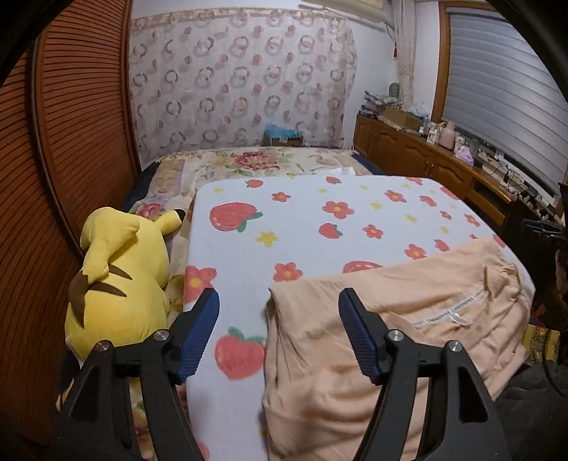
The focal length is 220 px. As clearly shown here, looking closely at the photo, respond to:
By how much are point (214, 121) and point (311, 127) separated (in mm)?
959

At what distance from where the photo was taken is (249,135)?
1969 millimetres

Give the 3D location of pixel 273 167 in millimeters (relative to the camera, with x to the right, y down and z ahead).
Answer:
(-25, -389, 1172)

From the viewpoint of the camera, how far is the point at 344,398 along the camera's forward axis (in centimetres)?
13.3

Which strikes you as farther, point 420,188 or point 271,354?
point 420,188

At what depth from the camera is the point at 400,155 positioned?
5.223ft

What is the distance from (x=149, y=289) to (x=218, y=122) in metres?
1.88

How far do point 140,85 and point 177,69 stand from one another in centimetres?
37.9

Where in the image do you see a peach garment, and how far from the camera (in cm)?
(390, 319), 19.6 cm

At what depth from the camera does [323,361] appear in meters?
0.17

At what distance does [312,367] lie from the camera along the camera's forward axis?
16.3 cm

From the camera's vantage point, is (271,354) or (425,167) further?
(425,167)

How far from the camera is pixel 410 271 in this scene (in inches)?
9.84

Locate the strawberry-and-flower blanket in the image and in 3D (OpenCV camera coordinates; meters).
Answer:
(301, 227), at (0.034, -0.016, 0.308)

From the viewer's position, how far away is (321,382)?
0.488 ft

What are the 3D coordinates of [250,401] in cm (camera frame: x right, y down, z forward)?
(-2.2, 13.0, 13.9)

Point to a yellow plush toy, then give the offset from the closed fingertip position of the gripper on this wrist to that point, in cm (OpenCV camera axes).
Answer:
(117, 276), offset (-30.8, 3.9, 20.5)

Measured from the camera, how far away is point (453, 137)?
1222 mm

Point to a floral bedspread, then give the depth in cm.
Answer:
[255,163], 120.8 cm

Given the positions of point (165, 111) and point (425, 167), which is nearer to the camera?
point (425, 167)

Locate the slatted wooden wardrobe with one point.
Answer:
(64, 142)

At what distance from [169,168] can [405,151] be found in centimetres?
177.4
